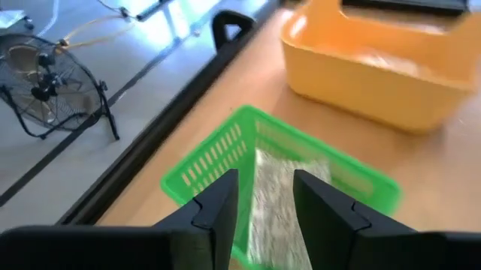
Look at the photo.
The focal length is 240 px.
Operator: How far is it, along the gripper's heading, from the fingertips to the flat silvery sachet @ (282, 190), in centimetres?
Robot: roughly 8.4cm
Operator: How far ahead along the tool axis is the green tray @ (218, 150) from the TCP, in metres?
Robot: roughly 0.119m
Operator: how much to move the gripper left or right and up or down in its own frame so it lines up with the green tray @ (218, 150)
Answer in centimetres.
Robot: left by 3.4cm, down by 3.6cm
